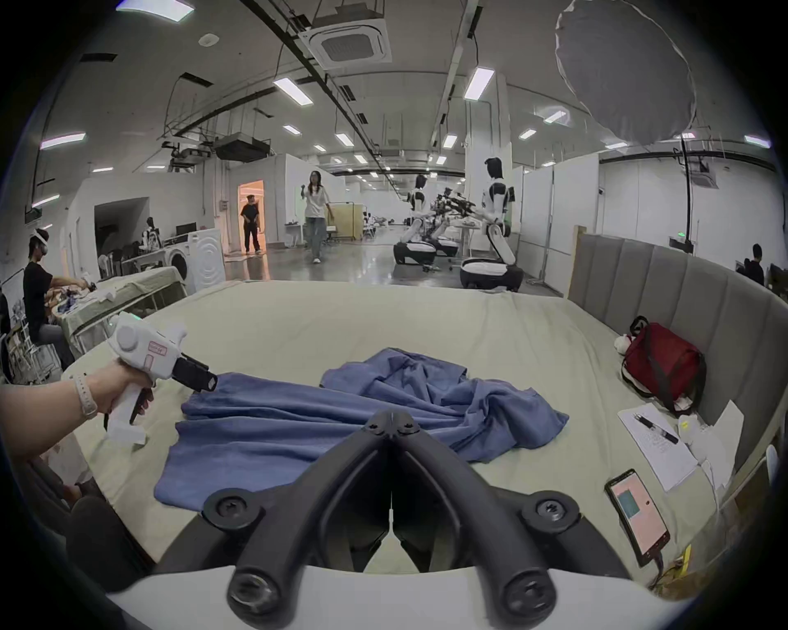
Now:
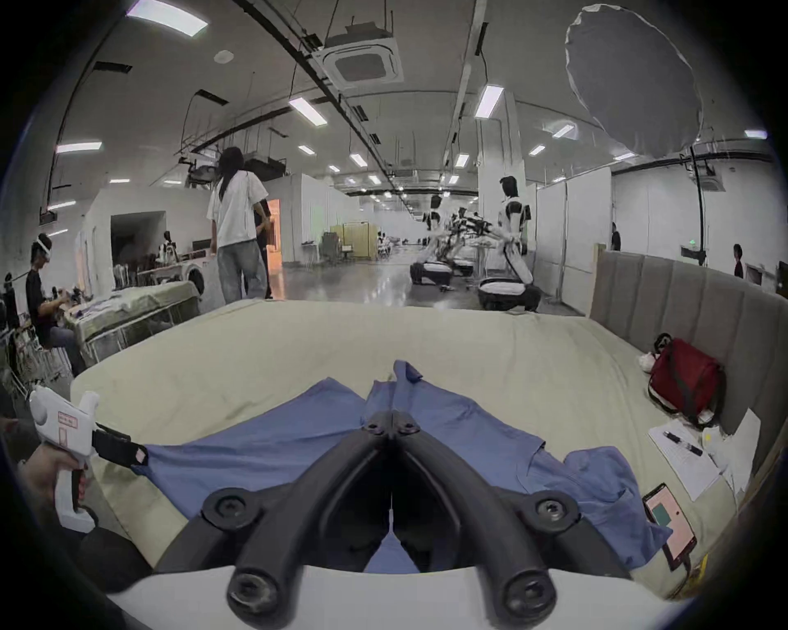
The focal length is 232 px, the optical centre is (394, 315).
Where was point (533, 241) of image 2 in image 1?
[518, 223]
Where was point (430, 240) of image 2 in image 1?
[414, 220]
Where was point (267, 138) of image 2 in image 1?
[251, 119]
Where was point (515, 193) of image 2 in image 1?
[499, 175]
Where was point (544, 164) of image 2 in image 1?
[534, 148]
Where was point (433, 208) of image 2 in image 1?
[417, 188]
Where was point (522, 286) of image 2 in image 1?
[504, 266]
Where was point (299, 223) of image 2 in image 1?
[283, 204]
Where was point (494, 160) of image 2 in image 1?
[482, 142]
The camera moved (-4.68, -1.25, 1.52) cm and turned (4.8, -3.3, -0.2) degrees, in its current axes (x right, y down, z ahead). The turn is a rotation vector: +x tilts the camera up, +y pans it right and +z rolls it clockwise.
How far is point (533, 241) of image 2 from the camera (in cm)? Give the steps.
Match in image 1: (518, 223)
Lens distortion: too large to triangulate
Depth ≈ 356.5 cm
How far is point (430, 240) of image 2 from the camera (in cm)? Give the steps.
Match in image 1: (414, 220)
Lens distortion: small
Corrected for the turn = (414, 220) rotated by (-4.8, 3.3, 0.2) degrees = (427, 242)
Disparity in x = 427 - 430 = -3 px, too small to triangulate
Depth ≈ 372.4 cm
